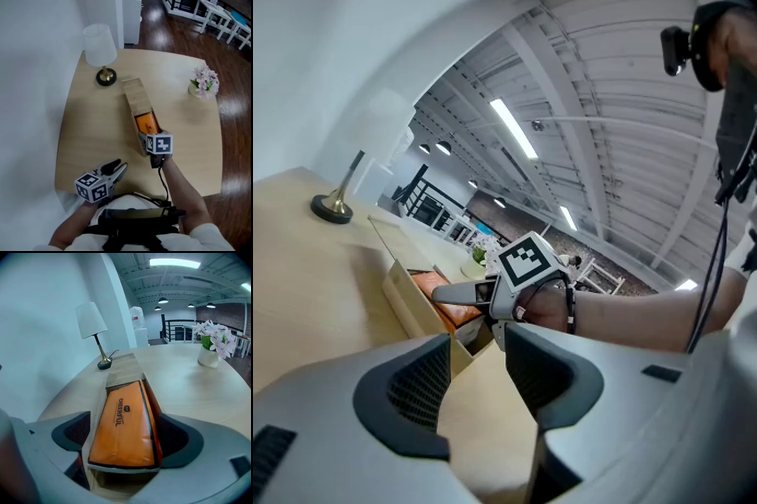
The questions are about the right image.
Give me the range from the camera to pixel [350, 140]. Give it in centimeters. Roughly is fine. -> 23cm
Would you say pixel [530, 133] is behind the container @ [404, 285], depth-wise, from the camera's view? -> yes
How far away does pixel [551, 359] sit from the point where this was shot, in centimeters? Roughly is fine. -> 7cm
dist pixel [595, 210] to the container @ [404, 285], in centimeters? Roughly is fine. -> 398cm
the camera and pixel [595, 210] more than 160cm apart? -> yes
